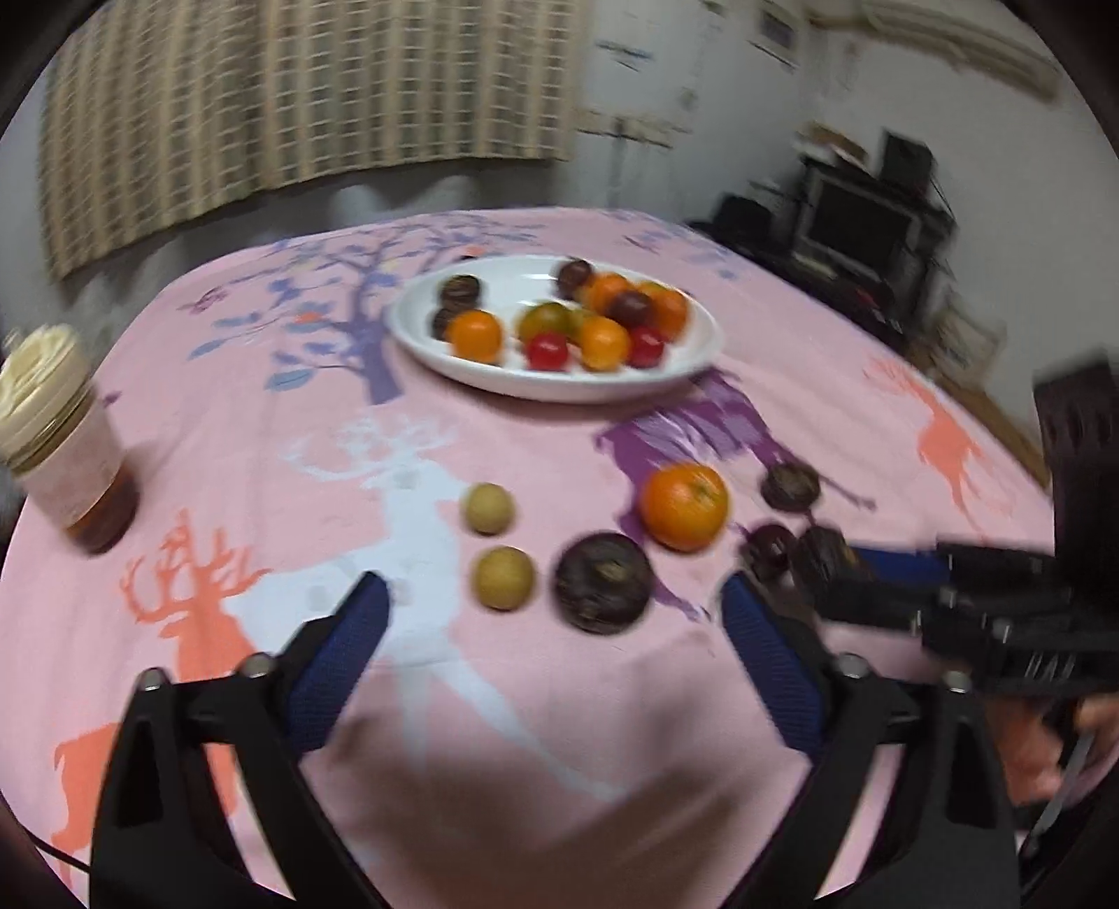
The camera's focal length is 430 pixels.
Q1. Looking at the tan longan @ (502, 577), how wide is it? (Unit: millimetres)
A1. 25 mm

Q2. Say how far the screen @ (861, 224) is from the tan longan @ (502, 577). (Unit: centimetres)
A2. 163.6 cm

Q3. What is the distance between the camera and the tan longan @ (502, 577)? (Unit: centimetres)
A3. 15.6 cm

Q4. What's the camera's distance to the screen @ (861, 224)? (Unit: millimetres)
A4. 1035 mm

